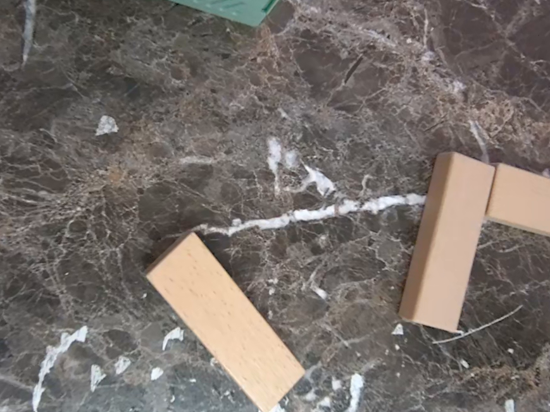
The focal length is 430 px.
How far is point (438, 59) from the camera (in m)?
0.241
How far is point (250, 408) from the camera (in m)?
0.225
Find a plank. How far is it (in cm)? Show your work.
Pixel: (188, 277)
Endpoints: (167, 250), (285, 394)
Span in the image = sqrt((285 - 167)^2 + (394 - 250)^2) = 186 px
True span ≈ 9.1 cm
Distance = focal length * true span / span in the image = 430 * 9.1 / 186 = 21.0 cm
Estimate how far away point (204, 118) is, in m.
0.212
